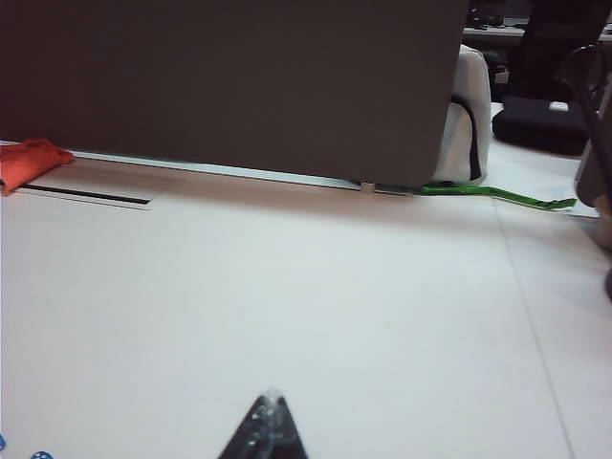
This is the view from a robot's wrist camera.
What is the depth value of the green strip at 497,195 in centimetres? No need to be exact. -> Close to 72 cm.
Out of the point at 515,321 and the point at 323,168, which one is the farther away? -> The point at 323,168 is farther.
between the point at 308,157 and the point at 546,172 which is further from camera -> The point at 546,172 is further away.
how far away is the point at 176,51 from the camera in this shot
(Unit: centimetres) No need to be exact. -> 66 cm.
